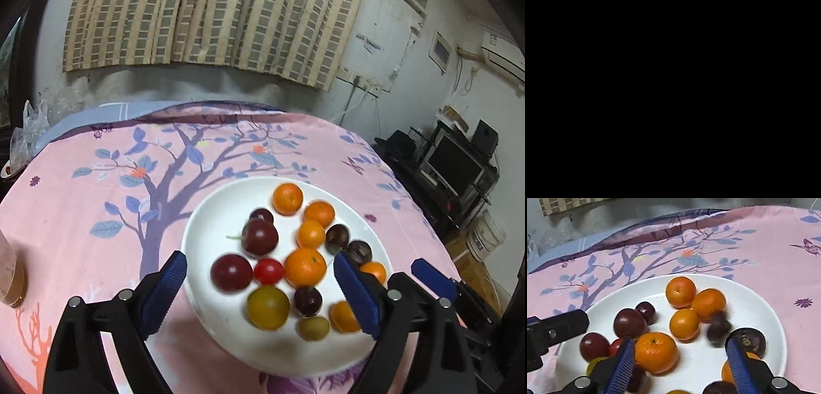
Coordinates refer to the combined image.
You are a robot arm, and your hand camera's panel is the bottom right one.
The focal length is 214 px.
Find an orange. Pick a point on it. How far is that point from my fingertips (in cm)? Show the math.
Where the fingertips would meet: pixel (684, 346), depth: about 12.9 cm
Orange: pixel (655, 351), depth: about 20.1 cm
Ahead = object depth - fingertip depth = 20.1 - 12.9 = 7.2 cm
Right of the fingertips: about -2.7 cm
Down from the fingertips: about 2.6 cm
Straight-line distance = sqrt(ahead^2 + right^2 + down^2) = sqrt(7.2^2 + (-2.7)^2 + 2.6^2) = 8.1 cm
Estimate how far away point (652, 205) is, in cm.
107.3
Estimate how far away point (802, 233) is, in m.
0.450
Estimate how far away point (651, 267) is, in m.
0.426
